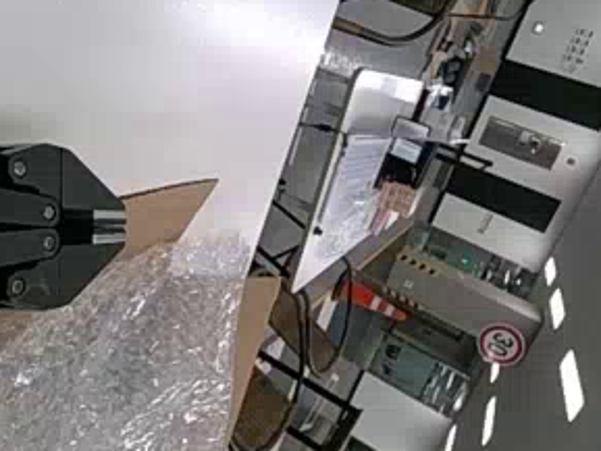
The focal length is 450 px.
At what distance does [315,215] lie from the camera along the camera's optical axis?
1.102 m

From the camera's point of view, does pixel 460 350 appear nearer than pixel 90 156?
No

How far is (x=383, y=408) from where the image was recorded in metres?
10.762

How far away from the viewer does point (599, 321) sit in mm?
5001

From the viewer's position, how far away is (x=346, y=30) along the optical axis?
40.81 inches

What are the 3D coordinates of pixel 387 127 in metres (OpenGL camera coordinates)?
(0.257, 0.288, -1.320)

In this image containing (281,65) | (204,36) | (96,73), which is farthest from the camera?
(281,65)

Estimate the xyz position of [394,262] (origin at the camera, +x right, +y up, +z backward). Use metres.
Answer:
(1.764, -0.705, -8.463)

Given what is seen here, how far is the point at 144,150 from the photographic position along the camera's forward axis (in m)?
0.361

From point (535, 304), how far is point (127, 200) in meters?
9.606

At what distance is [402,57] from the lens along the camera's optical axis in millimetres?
4090

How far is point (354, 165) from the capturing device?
116.2 cm

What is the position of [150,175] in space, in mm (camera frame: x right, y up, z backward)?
(-126, 42, -380)

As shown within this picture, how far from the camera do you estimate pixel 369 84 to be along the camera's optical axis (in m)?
1.046

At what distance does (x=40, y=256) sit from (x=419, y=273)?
8478 millimetres

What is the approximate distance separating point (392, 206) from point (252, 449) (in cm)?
99.1

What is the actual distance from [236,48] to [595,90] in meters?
10.397

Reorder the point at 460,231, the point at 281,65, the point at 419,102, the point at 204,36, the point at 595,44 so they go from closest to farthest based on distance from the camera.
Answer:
the point at 204,36 → the point at 281,65 → the point at 419,102 → the point at 595,44 → the point at 460,231

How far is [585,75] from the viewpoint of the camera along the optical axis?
8.684 meters

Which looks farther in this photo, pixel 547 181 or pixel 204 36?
pixel 547 181

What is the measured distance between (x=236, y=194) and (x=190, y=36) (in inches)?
7.63

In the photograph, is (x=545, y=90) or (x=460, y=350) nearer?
(x=545, y=90)

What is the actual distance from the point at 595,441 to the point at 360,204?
3.930 m
